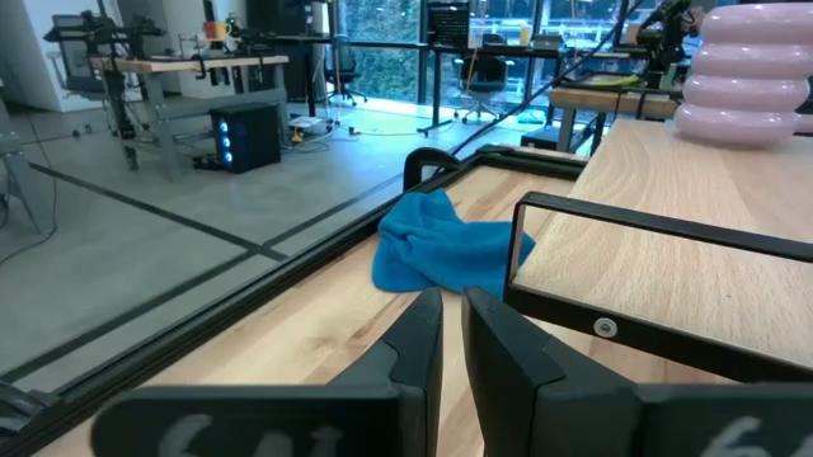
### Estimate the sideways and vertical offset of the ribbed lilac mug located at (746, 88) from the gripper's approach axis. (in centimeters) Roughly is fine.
right by 26, up by 5

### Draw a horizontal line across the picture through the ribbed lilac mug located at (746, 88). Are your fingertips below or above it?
below

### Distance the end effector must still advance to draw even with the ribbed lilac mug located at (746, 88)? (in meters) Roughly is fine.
0.25

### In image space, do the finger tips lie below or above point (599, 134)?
below

